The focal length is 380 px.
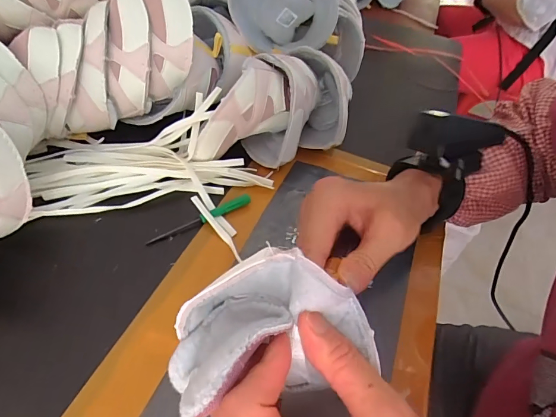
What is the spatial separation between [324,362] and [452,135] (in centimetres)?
18.8

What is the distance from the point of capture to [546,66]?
1.25m

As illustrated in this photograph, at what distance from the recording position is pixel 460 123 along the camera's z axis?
0.27 m

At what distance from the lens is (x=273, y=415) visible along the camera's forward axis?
153 millimetres

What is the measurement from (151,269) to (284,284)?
0.16 m

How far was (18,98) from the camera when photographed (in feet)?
0.99

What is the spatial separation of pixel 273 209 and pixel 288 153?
6.0 cm

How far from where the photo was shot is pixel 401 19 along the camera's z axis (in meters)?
1.55

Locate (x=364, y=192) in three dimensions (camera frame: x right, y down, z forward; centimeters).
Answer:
(5.8, -1.1, 25.3)

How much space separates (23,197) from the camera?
0.914 feet

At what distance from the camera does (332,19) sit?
0.49m

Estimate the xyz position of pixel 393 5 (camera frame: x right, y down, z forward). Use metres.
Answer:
(0.480, -0.843, 1.562)

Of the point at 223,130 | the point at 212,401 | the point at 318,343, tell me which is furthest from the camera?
the point at 223,130

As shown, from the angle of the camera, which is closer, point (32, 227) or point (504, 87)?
point (32, 227)

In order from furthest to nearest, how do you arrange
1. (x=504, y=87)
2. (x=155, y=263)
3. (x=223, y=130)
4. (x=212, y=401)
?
1. (x=504, y=87)
2. (x=223, y=130)
3. (x=155, y=263)
4. (x=212, y=401)

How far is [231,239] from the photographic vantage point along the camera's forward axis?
1.058 feet

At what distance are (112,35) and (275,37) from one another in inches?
8.40

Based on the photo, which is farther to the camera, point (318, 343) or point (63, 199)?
point (63, 199)

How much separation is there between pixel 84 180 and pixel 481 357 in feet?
1.53

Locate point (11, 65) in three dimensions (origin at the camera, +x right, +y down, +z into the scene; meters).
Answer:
(-0.216, -0.116, 0.305)

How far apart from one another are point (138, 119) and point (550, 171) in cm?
41.0

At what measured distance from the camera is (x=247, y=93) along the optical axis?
0.35m

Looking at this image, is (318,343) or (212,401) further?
(318,343)
